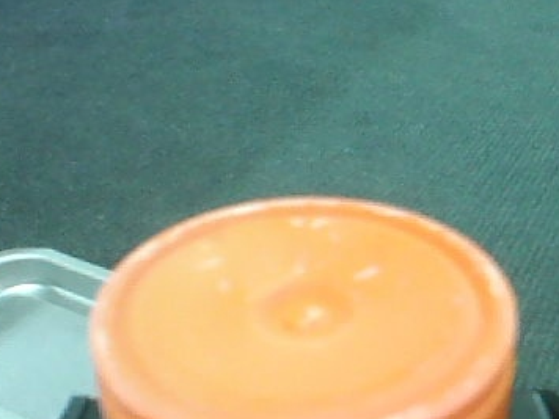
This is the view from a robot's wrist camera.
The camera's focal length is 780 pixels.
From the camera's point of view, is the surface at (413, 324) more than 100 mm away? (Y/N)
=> N
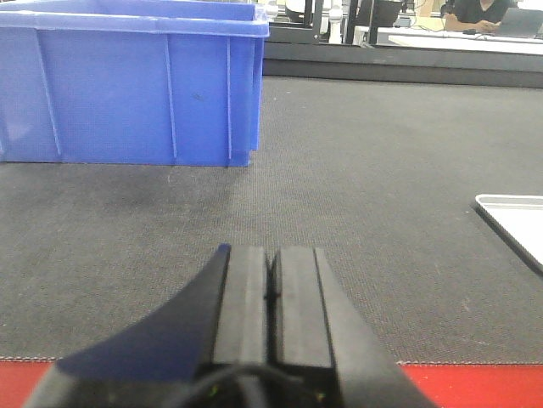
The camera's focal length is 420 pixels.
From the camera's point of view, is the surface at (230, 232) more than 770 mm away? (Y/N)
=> N
